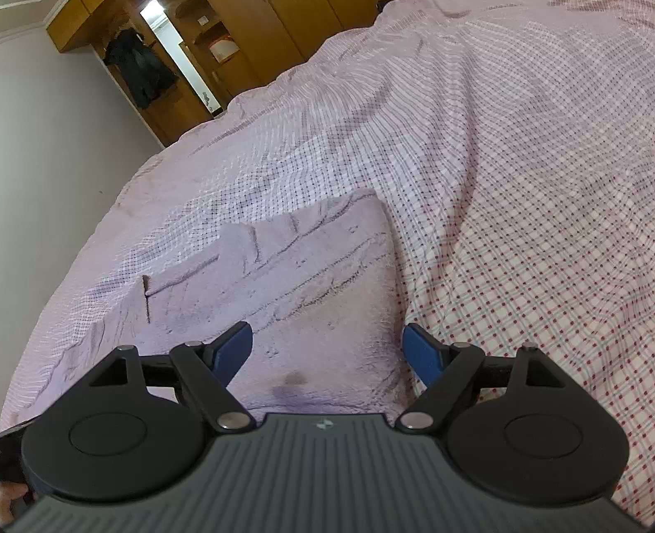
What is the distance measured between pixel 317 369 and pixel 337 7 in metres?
2.655

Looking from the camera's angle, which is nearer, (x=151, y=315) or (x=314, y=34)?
(x=151, y=315)

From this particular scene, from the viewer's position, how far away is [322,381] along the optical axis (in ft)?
0.507

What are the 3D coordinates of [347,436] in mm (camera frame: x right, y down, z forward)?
(4, 33, 53)

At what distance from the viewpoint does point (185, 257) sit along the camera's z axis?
0.364 meters

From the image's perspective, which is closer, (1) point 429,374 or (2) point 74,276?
(1) point 429,374

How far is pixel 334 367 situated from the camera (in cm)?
16.3

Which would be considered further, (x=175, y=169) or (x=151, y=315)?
(x=175, y=169)

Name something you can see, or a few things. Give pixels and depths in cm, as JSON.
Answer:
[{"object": "folded sweater", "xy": [294, 295], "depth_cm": 22.3}]

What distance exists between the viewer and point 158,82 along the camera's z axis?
6.894 feet

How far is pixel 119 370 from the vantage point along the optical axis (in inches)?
2.87

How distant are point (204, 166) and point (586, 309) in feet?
2.313

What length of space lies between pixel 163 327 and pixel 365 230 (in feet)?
0.703

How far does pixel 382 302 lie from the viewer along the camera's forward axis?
18.1 cm

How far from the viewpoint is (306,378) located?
0.167 meters

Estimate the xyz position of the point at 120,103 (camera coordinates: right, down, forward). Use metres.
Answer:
(-2.127, -1.644, 2.256)

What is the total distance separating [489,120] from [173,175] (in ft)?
2.677

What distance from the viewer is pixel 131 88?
82.88 inches
